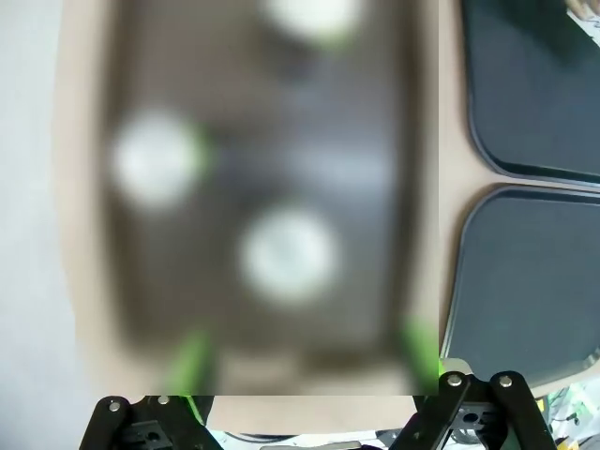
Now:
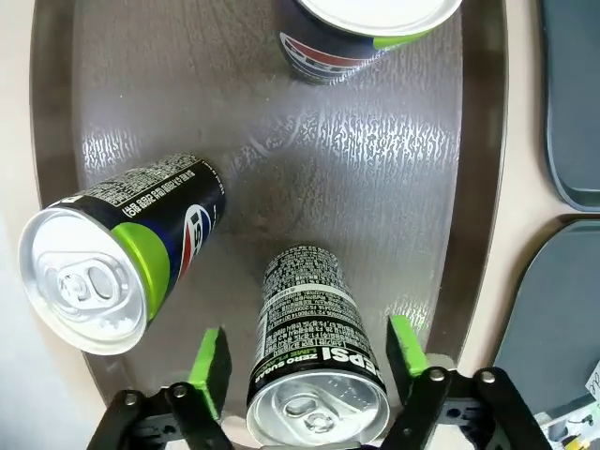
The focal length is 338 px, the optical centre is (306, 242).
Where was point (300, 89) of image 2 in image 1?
[287, 88]
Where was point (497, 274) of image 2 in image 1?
[440, 227]
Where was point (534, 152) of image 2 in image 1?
[461, 131]
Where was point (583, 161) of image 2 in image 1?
[508, 139]
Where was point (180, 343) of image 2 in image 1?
[189, 279]
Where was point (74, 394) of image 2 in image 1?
[86, 341]
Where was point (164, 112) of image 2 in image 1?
[195, 100]
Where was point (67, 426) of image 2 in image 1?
[72, 382]
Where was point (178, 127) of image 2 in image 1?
[204, 110]
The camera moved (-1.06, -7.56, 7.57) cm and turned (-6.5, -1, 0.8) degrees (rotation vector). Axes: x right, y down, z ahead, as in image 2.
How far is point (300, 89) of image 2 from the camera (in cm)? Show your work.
In image 1: (287, 88)
Lens distortion: too large to triangulate
Depth by eye ≈ 17.6 cm
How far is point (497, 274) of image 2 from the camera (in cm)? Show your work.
In image 1: (440, 227)
Lens distortion: too large to triangulate
Depth by eye ≈ 23.0 cm
